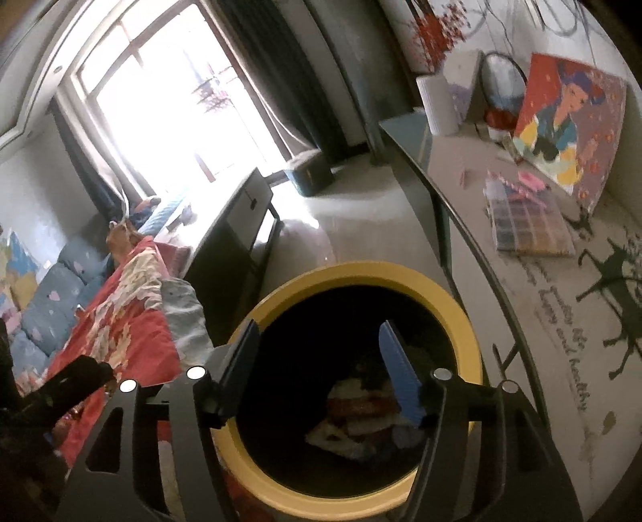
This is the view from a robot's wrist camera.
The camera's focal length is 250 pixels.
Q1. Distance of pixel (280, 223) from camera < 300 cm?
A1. Yes

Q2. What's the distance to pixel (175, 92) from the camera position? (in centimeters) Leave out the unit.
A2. 162.8

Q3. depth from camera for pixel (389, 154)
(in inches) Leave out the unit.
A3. 39.6

